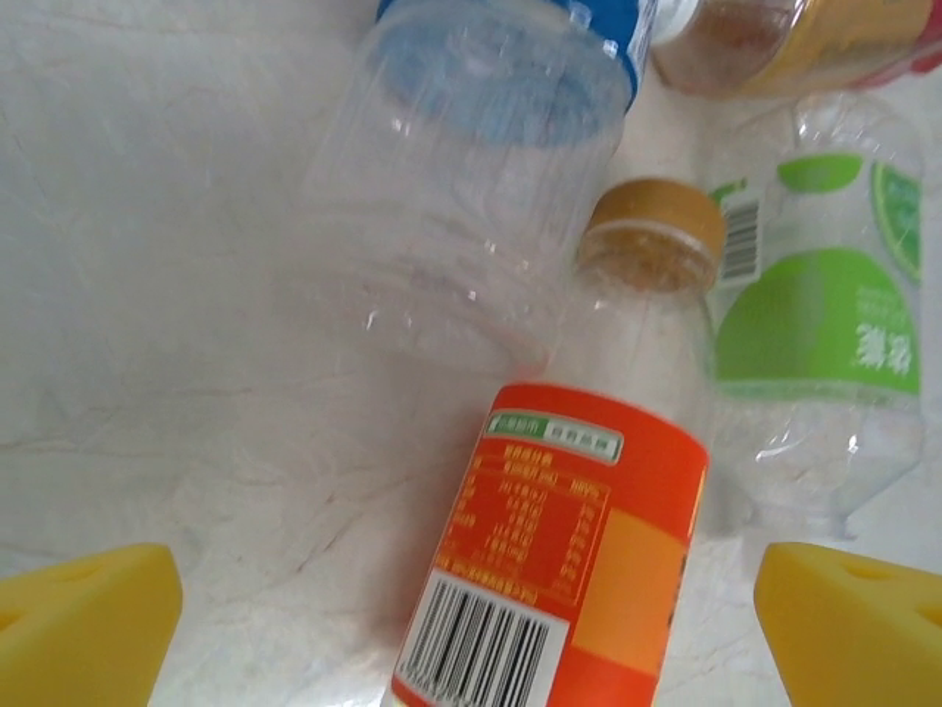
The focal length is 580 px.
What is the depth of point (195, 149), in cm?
14.1
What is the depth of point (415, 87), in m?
0.122
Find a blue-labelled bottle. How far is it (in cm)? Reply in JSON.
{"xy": [486, 148], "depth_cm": 11.7}
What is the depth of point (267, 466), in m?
0.144
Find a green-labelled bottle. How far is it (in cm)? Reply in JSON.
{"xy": [817, 326], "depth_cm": 17.2}
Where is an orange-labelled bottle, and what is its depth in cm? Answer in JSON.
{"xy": [567, 547], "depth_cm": 11.8}
